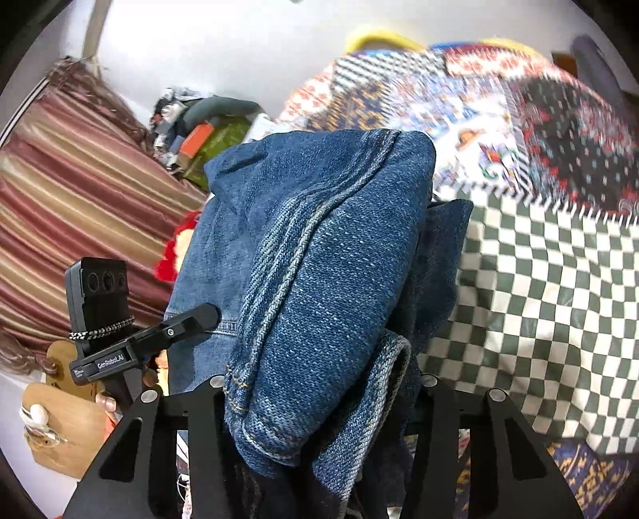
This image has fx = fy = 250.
Find the distance between the surface at column 152, row 411 and the camera. Use a full sentence.
Measured from the camera, the surface at column 152, row 411 is 55 millimetres away.
Camera distance of the surface at column 167, row 107? Use a full sentence.
The picture puts the surface at column 167, row 107 at a depth of 1140 millimetres.
Please compare the surface at column 348, row 444 and the surface at column 231, row 234 and say which is nearer to the camera. Use a full sentence.
The surface at column 348, row 444 and the surface at column 231, row 234 differ in depth, and the closer of them is the surface at column 348, row 444.
Range to the surface at column 179, row 221? Use a full sentence.
Relative to the camera, the surface at column 179, row 221 sits at a depth of 1592 millimetres.
Checking: how far is the surface at column 169, row 143 from my camera right now? Use a full sentence.
Seen from the camera, the surface at column 169, row 143 lies at a depth of 1224 millimetres.
